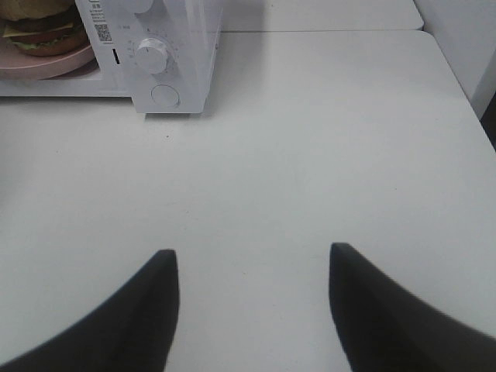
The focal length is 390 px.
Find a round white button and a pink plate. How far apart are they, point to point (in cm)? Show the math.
Round white button: pixel (164, 94), depth ~ 49.3 cm
Pink plate: pixel (18, 66), depth ~ 49.5 cm
Offset in the image plane ~ 18.8 cm
Depth offset = 49.5 - 49.3 = 0.2 cm
Total distance = sqrt(offset in the image plane**2 + depth offset**2) = sqrt(18.8**2 + 0.2**2) = 18.8 cm
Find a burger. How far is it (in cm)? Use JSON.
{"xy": [43, 27], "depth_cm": 48.5}
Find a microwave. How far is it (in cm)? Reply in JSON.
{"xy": [149, 52], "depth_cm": 43.0}
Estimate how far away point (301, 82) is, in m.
0.593
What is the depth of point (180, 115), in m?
0.546
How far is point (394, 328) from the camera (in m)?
0.074
